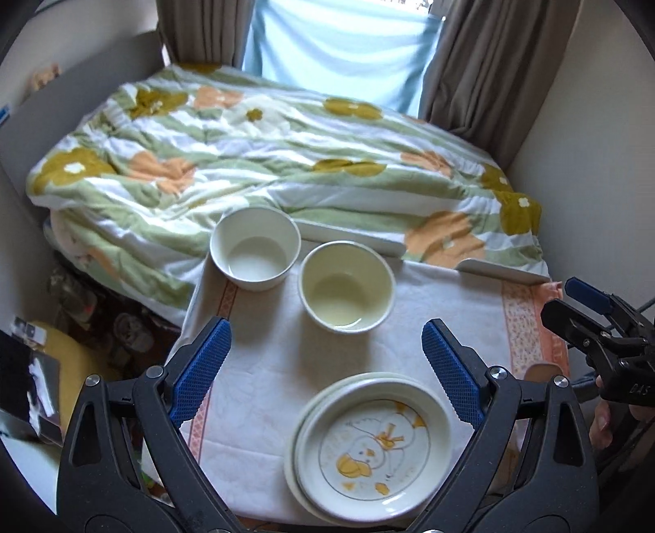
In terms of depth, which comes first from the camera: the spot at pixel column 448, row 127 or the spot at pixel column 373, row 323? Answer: spot at pixel column 373, row 323
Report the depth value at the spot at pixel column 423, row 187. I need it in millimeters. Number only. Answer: 681
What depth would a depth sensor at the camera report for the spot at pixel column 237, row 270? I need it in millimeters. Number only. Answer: 327
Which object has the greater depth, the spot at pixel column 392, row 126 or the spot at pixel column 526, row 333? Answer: spot at pixel column 392, row 126
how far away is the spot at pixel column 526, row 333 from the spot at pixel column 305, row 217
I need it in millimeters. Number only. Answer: 574
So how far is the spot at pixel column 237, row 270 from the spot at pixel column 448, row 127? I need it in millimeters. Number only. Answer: 1368
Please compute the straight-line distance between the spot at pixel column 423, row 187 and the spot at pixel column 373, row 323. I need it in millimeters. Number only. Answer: 540
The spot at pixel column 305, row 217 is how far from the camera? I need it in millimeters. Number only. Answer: 636
